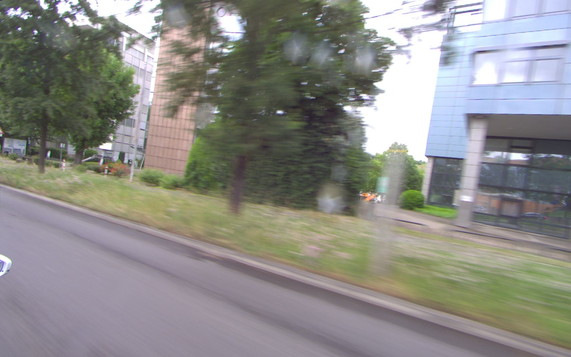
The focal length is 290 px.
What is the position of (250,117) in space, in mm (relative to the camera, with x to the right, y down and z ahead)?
(-787, -1451, 6383)

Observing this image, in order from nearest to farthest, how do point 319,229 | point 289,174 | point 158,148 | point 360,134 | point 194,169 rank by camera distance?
point 319,229 < point 360,134 < point 289,174 < point 194,169 < point 158,148

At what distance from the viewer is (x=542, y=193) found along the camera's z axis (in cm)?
1936

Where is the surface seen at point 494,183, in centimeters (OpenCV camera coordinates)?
(1471, -23, 2079)

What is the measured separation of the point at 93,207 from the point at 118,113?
23.9 metres

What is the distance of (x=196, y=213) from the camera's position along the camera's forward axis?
698 centimetres

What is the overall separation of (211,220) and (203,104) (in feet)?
9.20

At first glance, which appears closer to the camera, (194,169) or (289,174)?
(289,174)

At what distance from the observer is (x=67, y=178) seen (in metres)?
11.5

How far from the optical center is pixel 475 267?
4.65 m

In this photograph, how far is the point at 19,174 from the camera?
13.6 meters

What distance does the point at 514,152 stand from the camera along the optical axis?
23.3 m

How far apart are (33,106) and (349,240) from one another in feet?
44.5

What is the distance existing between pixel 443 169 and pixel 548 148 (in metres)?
20.5

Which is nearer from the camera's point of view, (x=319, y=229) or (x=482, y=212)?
(x=319, y=229)

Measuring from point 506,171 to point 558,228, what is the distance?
447 cm

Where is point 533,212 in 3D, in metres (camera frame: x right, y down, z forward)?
(16.46, 1.65, 19.56)

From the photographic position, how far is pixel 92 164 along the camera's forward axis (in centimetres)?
4017

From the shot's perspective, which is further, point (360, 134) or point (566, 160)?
point (566, 160)

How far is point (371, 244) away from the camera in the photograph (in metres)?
6.05

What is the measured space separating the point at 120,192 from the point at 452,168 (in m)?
39.9

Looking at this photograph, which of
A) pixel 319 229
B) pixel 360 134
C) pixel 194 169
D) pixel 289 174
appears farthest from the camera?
pixel 194 169

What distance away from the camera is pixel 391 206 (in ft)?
15.9
